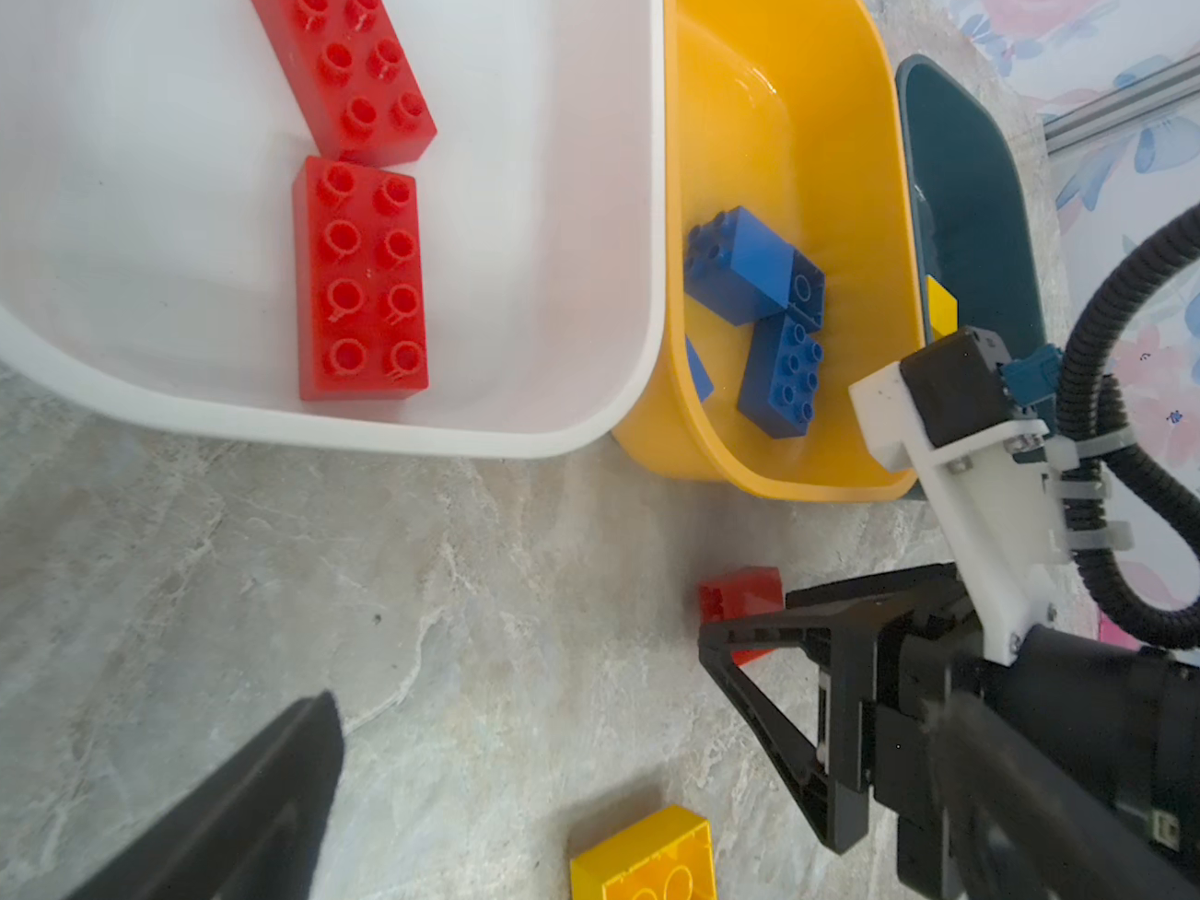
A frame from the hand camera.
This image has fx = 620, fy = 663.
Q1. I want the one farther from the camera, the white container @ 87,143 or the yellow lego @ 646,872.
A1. My answer is the yellow lego.

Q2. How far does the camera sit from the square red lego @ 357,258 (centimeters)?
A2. The camera is 18.1 centimeters from the square red lego @ 357,258.

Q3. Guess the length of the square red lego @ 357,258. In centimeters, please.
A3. 6.3 centimeters end to end.

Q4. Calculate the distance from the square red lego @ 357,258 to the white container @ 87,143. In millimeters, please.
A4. About 69 millimeters apart.

